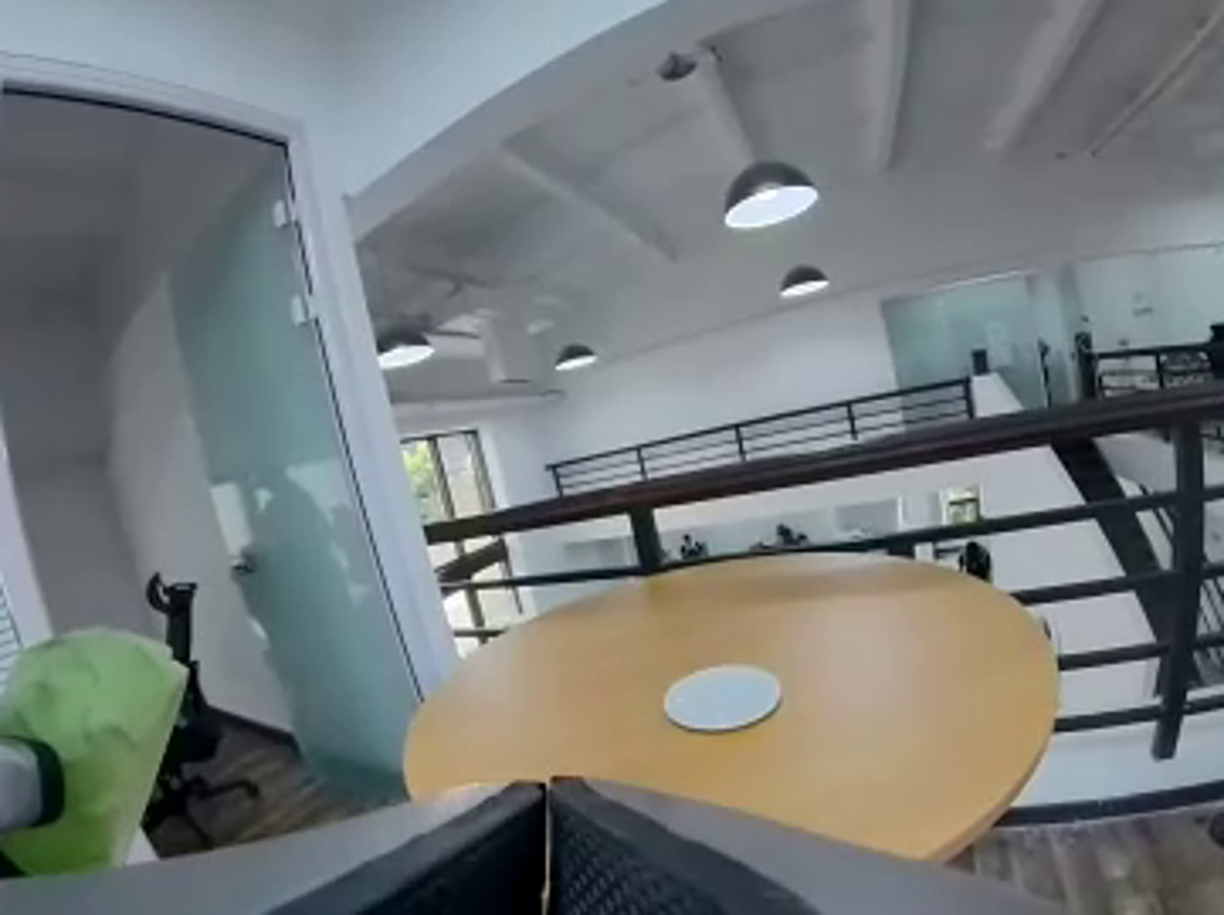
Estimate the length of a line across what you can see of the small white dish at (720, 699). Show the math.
Actual size ≈ 15.3 cm
Edges: (665, 707), (779, 691)
Apparent size = √((779 - 665)² + (707 - 691)²) = 115 px
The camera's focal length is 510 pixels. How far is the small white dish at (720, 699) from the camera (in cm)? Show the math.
Distance from the camera = focal length × actual size / apparent size = 510 × 15.3 / 115 = 67.9 cm
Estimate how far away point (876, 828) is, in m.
0.37
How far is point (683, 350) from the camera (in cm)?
685.3
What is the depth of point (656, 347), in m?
7.00
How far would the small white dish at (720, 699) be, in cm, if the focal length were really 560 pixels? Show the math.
Distance from the camera = focal length × actual size / apparent size = 560 × 15.3 / 115 = 74.5 cm
